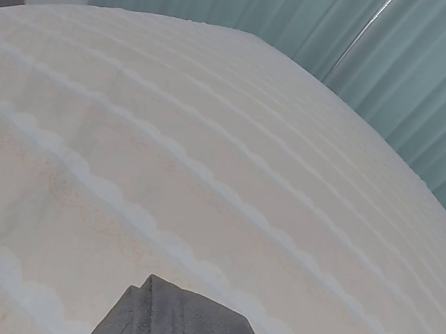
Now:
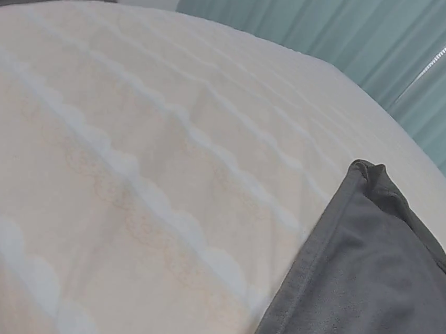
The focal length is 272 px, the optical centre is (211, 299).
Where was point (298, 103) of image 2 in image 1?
[103, 88]
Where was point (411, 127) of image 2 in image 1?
[353, 97]
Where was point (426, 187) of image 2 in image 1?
[356, 171]
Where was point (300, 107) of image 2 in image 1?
[102, 93]
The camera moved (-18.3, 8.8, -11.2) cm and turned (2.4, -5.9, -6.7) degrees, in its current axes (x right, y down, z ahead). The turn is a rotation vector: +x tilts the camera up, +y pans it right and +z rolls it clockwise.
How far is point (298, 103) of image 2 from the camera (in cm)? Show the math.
In image 1: (103, 88)
Lens distortion: too large to triangulate
Depth by eye ≈ 33.2 cm
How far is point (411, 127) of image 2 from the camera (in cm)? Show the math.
In image 1: (353, 97)
Lens distortion: too large to triangulate
Depth by eye ≈ 109.5 cm
